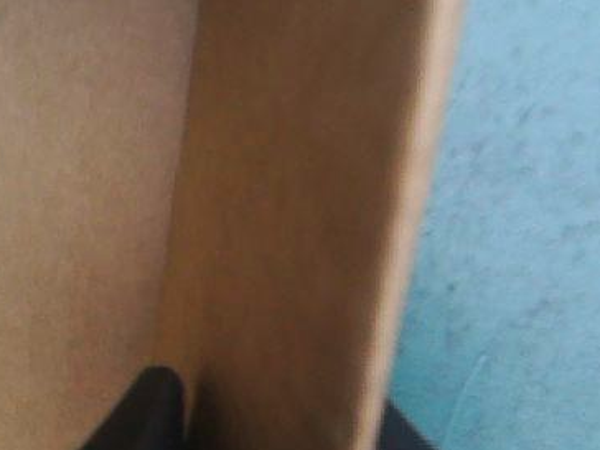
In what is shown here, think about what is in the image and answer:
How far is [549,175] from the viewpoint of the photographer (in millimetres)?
210

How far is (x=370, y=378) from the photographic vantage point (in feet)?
0.254

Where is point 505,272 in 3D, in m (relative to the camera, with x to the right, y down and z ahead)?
(0.051, 0.012, 0.208)

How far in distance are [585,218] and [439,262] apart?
0.123ft

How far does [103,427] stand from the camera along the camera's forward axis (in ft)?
0.320

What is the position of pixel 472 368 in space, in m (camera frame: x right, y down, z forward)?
(0.042, 0.035, 0.206)

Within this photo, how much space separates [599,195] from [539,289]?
28 mm

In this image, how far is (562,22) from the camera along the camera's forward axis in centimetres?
21.5

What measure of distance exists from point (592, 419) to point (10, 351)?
14.0 cm

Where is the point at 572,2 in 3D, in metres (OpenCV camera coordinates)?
(0.070, -0.057, 0.215)

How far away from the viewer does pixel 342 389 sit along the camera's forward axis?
0.079 m

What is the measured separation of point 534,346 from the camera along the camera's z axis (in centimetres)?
20.6

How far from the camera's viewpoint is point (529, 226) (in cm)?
20.9

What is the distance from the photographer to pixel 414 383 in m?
0.205

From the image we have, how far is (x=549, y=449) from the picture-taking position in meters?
0.204
